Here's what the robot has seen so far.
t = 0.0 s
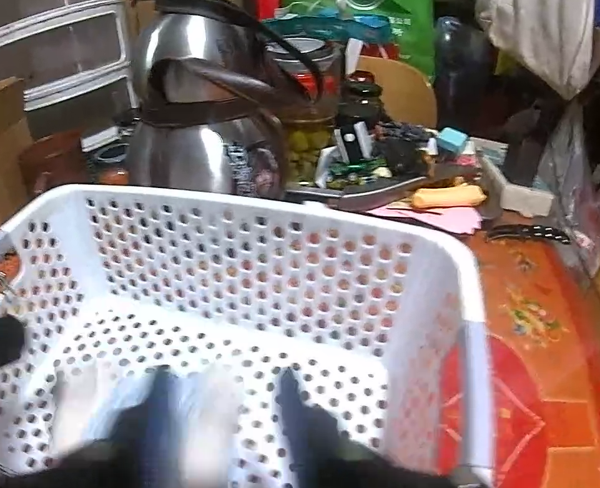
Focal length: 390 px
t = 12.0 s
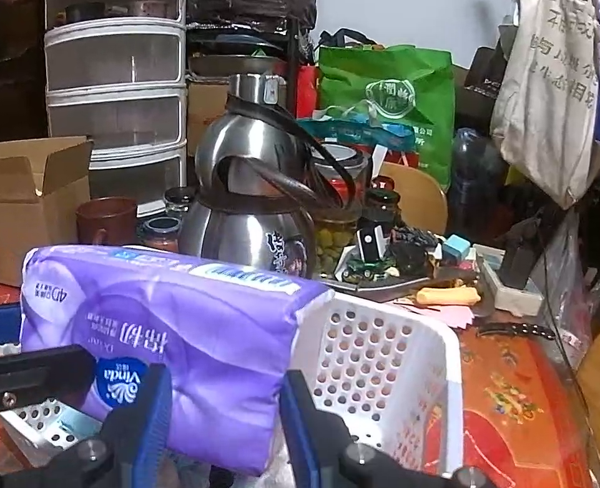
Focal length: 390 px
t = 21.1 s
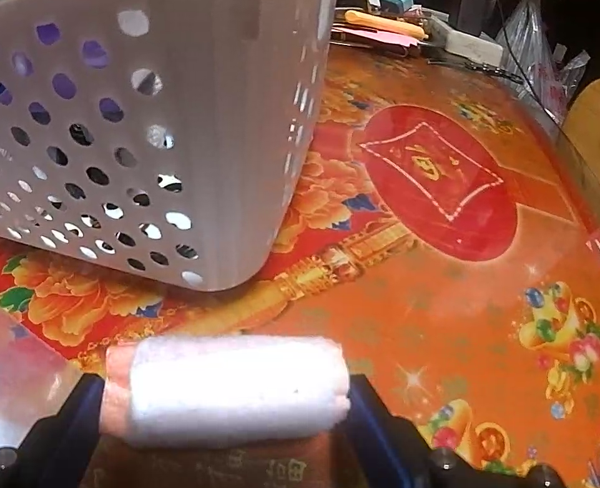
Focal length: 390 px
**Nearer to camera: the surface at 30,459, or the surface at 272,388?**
The surface at 30,459

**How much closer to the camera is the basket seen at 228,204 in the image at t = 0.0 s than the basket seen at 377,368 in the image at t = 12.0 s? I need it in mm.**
59 millimeters

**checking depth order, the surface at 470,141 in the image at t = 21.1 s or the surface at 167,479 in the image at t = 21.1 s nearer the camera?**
The surface at 167,479 in the image at t = 21.1 s

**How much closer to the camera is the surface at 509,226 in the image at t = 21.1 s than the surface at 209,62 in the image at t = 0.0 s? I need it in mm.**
57 millimeters

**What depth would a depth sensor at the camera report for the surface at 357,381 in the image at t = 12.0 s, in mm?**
Approx. 307 millimeters

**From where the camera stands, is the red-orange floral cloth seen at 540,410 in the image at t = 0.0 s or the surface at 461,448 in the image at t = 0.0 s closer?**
The surface at 461,448 in the image at t = 0.0 s

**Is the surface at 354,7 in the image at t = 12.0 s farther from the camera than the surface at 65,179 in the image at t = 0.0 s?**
Yes

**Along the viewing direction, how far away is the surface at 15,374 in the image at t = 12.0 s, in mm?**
Approx. 91 millimeters

